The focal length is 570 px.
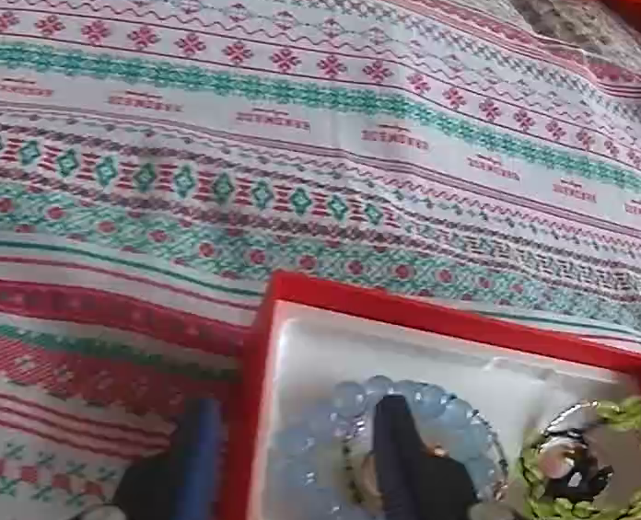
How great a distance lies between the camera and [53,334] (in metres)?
0.191

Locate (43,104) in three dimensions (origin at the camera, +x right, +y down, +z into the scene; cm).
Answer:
(-14.1, -8.1, 25.9)

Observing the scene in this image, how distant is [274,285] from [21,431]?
0.098m

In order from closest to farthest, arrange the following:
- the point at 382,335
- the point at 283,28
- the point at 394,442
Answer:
the point at 394,442, the point at 382,335, the point at 283,28

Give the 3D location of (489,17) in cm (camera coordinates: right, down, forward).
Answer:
(14.0, -19.9, 42.2)

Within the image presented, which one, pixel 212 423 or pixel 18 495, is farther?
pixel 18 495

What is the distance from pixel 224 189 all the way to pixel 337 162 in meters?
0.072

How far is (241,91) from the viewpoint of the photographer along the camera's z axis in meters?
0.307

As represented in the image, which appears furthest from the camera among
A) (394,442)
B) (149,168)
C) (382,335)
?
(149,168)

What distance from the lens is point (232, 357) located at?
0.221 metres

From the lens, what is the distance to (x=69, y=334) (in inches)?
7.56

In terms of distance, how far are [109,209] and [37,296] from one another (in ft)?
0.165

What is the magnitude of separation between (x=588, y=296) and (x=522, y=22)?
0.370m

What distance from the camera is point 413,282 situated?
0.255m

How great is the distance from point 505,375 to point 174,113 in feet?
0.677

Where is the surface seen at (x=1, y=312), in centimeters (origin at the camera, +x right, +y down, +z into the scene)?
(-11.8, 1.9, 18.6)

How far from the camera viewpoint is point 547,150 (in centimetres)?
37.0

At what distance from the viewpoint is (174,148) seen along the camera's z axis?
0.822ft

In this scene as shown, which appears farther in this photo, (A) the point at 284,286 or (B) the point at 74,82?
(B) the point at 74,82

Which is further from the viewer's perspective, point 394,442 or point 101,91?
point 101,91

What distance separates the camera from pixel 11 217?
20.0cm

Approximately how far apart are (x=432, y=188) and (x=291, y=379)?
0.170 meters

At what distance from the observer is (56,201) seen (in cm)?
21.2
